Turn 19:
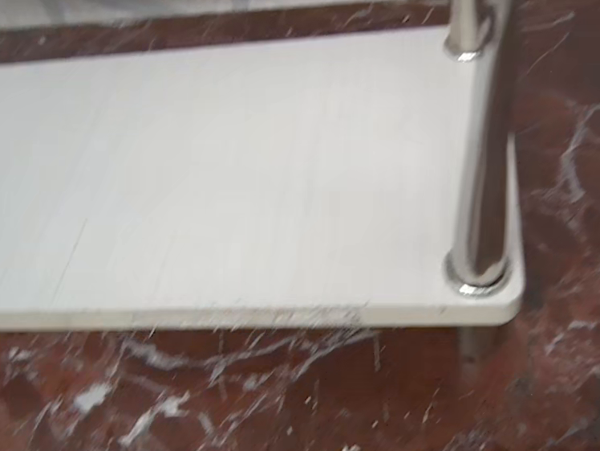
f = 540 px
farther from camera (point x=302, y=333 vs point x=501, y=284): Point x=302, y=333
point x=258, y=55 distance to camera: 38.4 centimeters
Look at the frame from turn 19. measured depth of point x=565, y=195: 33.5 centimeters
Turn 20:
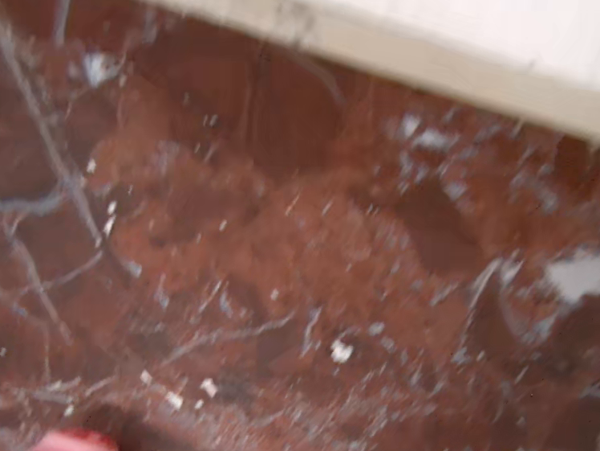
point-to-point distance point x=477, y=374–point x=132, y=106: 14.2 centimeters
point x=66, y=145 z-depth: 20.2 centimeters
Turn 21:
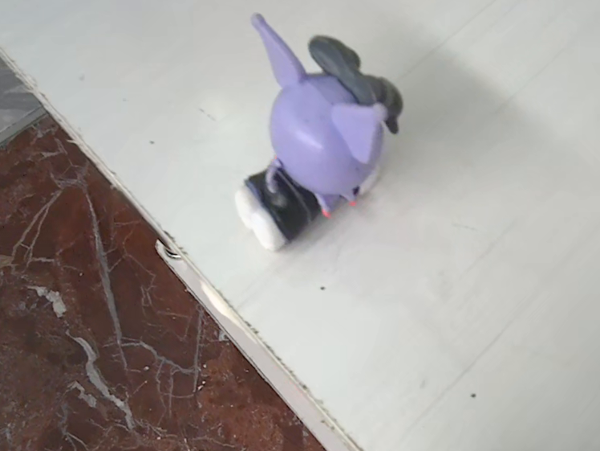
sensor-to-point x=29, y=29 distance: 25.4 centimeters
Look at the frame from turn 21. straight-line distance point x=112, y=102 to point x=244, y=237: 7.9 centimeters
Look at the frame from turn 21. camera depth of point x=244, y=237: 18.8 centimeters
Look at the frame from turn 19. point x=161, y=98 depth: 38.0 centimeters
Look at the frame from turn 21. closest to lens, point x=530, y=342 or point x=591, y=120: Point x=530, y=342
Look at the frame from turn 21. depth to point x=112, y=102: 22.7 centimeters
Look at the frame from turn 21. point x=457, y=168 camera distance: 18.7 centimeters
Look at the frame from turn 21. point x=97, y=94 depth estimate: 23.1 centimeters
